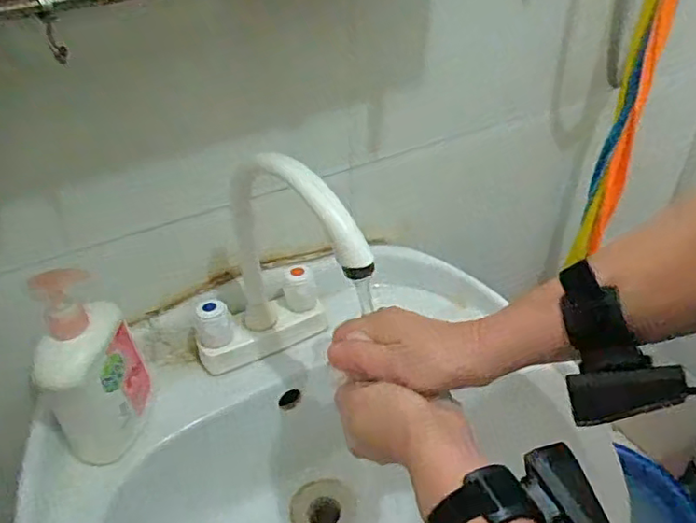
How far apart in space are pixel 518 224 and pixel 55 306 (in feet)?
2.056

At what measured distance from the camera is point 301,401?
634 millimetres

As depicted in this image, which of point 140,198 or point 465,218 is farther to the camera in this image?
point 465,218

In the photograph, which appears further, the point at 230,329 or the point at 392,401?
the point at 230,329

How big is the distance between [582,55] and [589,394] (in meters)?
0.563

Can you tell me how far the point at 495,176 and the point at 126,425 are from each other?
551 millimetres

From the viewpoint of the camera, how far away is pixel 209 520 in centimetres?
57.2

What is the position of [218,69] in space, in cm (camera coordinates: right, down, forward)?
(-11.7, -17.3, 52.8)

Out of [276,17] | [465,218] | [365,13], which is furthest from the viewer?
[465,218]

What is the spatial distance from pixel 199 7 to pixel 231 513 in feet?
1.555

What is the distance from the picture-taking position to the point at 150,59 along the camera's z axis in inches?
19.33

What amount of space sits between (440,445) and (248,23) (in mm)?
380

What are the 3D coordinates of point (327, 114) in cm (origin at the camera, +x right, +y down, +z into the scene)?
(-2.2, -15.5, 61.8)

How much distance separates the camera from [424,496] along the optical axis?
1.204ft

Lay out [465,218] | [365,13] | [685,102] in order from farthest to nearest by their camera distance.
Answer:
[685,102] > [465,218] > [365,13]

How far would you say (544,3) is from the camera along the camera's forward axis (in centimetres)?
68.6

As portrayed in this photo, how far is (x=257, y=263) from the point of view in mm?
673

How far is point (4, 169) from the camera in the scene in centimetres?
48.2

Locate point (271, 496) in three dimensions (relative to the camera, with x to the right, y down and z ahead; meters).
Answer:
(-0.082, 0.249, 0.620)

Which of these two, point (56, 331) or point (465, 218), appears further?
point (465, 218)

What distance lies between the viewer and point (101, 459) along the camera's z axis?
533 mm

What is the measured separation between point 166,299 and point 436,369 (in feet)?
1.110

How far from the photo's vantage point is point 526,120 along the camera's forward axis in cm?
79.1
